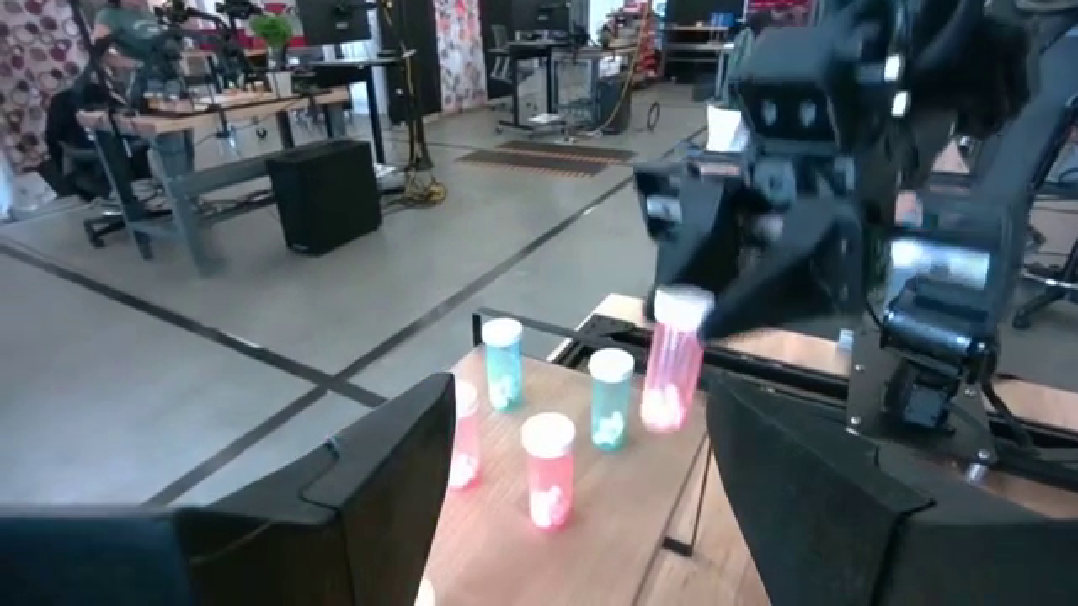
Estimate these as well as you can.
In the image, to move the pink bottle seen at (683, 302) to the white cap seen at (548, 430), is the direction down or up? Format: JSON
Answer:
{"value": "down"}
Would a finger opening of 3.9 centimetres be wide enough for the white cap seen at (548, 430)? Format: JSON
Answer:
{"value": true}
